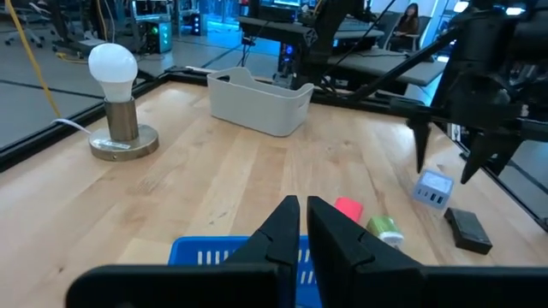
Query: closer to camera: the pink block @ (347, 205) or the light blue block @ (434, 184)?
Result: pink block
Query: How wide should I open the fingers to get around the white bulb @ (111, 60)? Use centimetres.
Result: 5.5
